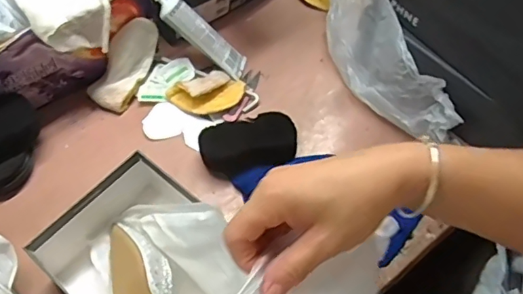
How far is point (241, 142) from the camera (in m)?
0.652
